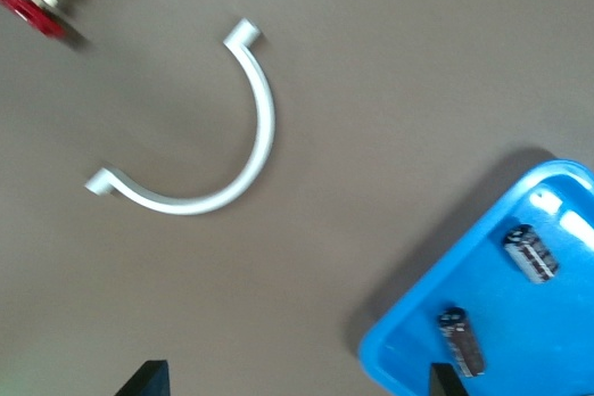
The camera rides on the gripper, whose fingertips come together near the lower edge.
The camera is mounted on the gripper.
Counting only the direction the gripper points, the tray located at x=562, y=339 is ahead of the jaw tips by 26.1 centimeters.
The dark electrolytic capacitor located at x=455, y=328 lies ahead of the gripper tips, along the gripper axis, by 23.2 centimeters.
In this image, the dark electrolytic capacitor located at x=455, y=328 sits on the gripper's right.
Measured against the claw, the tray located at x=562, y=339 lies right.
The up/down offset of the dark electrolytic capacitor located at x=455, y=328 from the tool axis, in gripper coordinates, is 5.7 centimeters down.
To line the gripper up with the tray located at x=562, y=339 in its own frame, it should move 24.2 centimeters right and 7.9 centimeters down.
